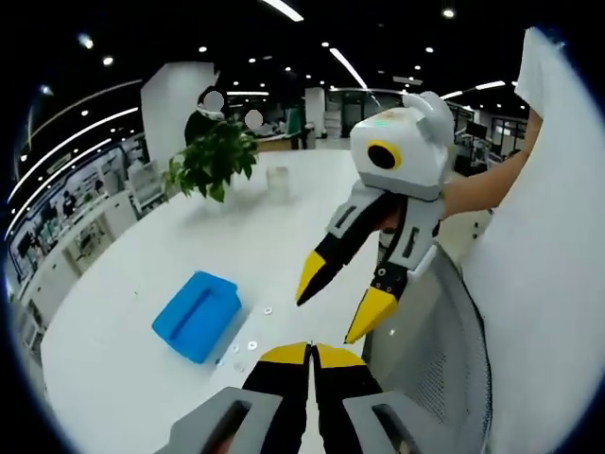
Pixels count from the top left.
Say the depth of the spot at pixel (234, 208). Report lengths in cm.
approx. 72.0 cm

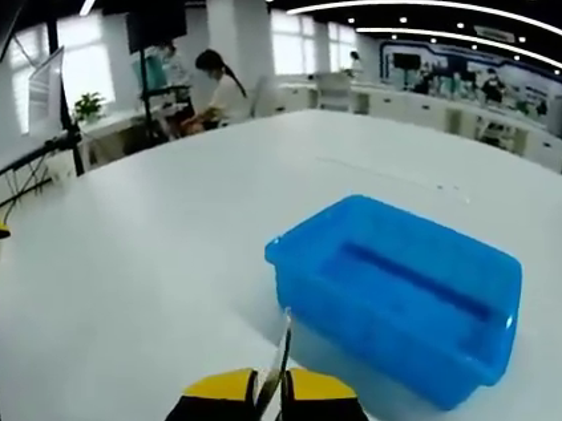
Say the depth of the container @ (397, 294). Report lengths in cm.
approx. 20.6 cm

